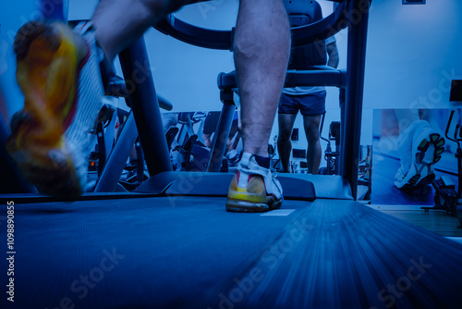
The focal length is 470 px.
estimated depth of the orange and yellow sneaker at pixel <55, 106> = 30.2 inches
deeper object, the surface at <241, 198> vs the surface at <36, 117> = the surface at <241, 198>
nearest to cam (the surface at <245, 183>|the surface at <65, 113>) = the surface at <65, 113>
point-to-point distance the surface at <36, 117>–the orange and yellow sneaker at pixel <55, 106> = 1.4 inches
